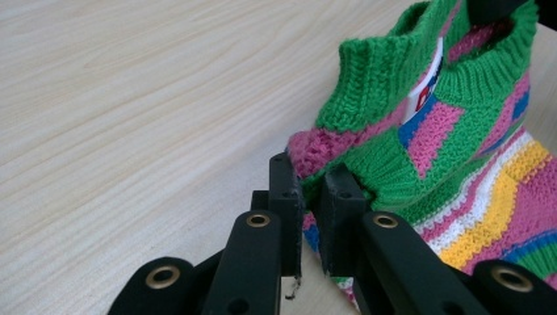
Q1. What's the distance from my viewpoint to point (406, 180) (meters)?
A1. 0.11m

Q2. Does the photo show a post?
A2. no

Q3. what is distance of point (342, 301) to the camera
Measure in meters.
A3. 0.14m

Q4. What distance separates the sweater seen at (453, 138) from the camera (meters)?
A4. 0.12m

